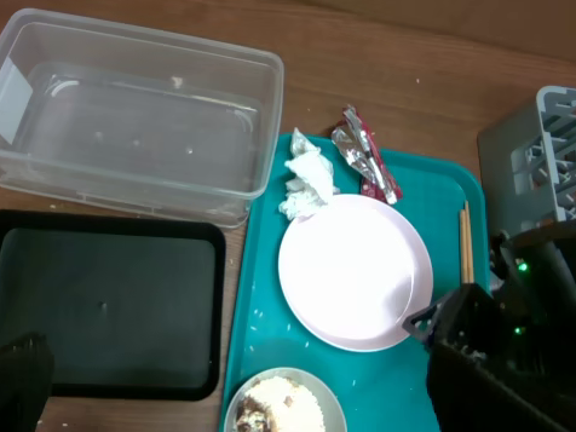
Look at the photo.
Q1. Width across the pale pink plate, please. No need to be exact.
A1. About 0.18 m

